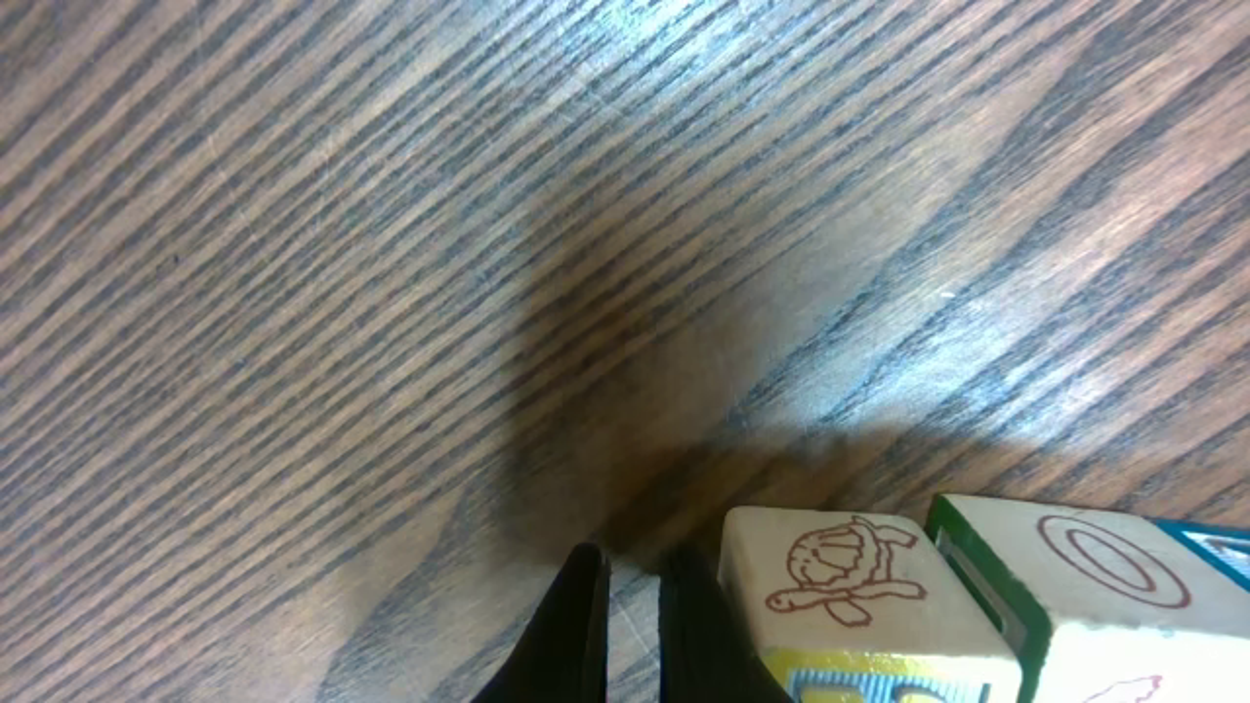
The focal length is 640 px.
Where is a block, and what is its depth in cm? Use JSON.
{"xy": [870, 631], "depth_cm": 7.1}
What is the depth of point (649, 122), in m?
0.08
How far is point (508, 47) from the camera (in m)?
0.08
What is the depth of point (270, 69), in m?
0.08
